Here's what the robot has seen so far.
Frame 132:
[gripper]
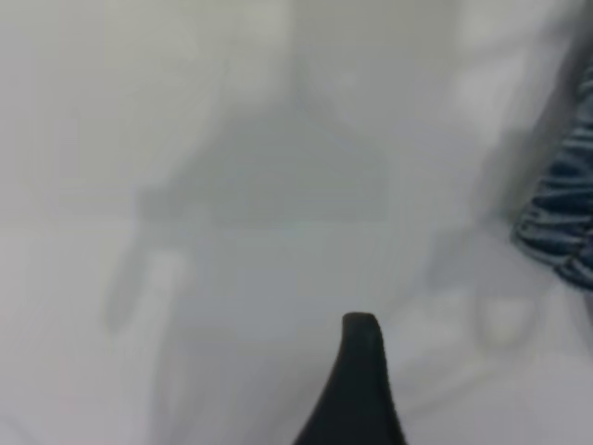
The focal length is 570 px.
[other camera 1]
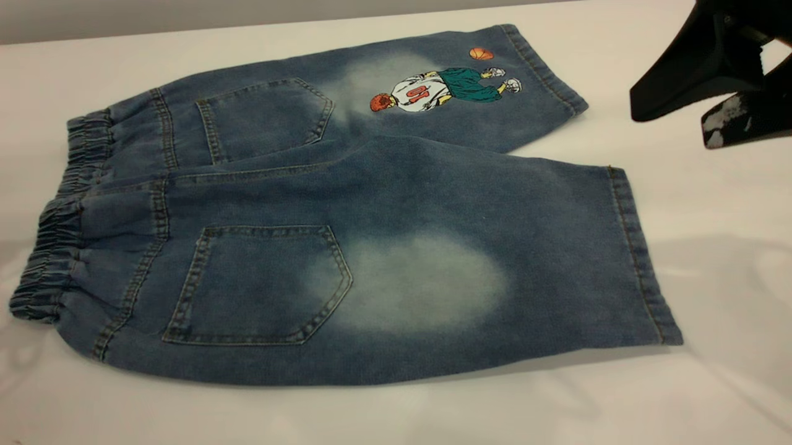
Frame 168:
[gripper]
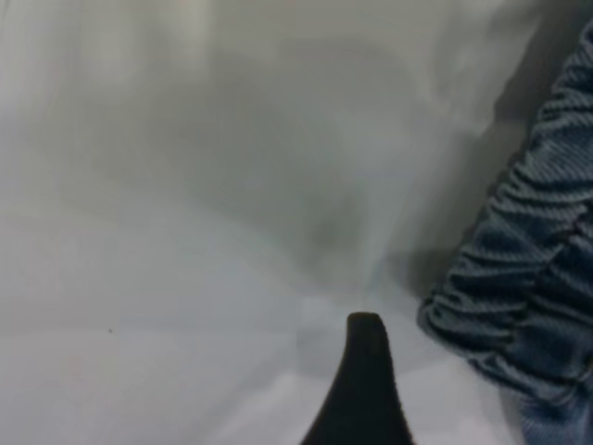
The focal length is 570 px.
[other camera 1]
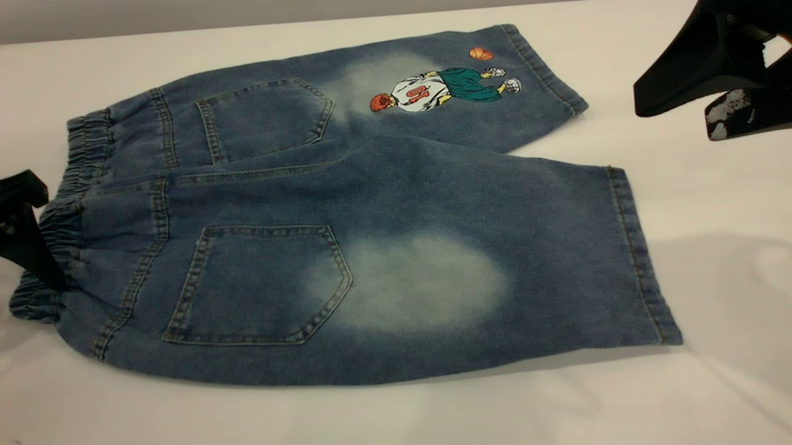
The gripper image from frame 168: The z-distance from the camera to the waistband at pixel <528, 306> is 13.3 centimetres.
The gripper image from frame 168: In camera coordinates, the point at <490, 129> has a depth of 12.9 centimetres.
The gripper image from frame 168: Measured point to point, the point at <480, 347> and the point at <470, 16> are 7.5 centimetres apart.
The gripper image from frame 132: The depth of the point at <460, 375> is 21.4 centimetres.
